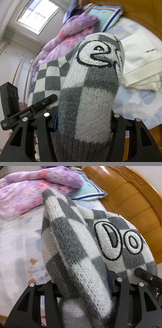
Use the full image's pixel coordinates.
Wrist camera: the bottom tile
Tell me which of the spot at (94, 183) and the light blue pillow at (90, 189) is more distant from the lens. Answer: The spot at (94, 183).
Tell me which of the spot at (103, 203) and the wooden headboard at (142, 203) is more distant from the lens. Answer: The spot at (103, 203).
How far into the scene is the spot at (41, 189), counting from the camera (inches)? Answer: 16.3 in.
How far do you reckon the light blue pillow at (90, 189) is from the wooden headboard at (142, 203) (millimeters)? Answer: 559 mm.
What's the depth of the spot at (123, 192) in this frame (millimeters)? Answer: 510 mm.
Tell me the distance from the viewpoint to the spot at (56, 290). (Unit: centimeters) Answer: 6.9 cm.
